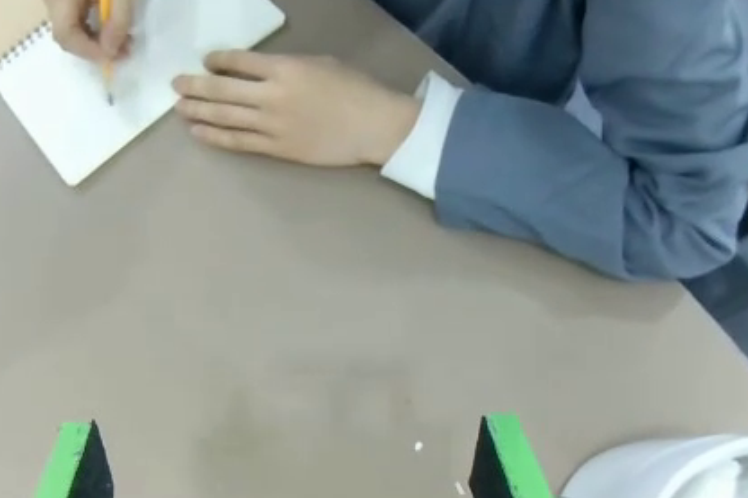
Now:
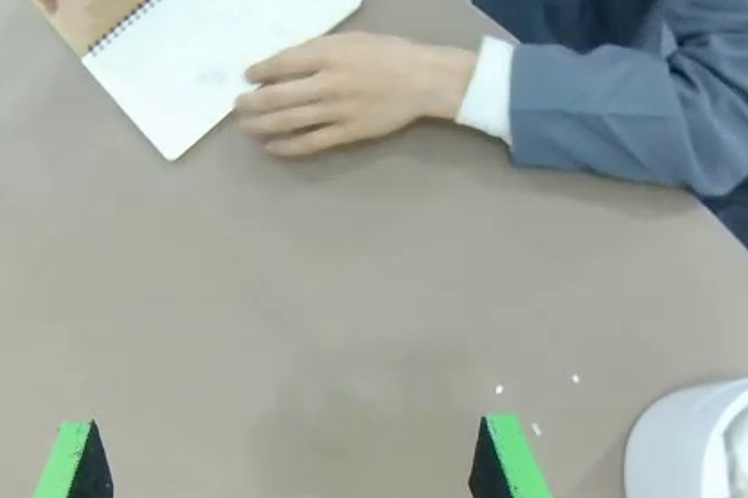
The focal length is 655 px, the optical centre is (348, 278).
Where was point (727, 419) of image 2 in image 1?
[672, 490]
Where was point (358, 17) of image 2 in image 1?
[281, 36]
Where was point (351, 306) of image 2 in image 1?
[261, 352]
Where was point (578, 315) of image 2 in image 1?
[508, 365]
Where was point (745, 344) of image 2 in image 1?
[688, 395]
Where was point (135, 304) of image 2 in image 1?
[32, 342]
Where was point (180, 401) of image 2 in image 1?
hidden
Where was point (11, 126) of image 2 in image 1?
out of view
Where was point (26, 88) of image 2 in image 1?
out of view
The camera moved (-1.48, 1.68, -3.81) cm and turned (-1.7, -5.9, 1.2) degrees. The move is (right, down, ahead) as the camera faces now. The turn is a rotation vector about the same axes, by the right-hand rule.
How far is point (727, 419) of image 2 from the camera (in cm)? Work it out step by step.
Same point in image 1: (672, 490)
Lens distortion: too large to triangulate
Depth by eye ≈ 31.1 cm
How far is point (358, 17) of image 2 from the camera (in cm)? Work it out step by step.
Same point in image 1: (281, 36)
Lens distortion: too large to triangulate
Depth by eye ≈ 52.1 cm
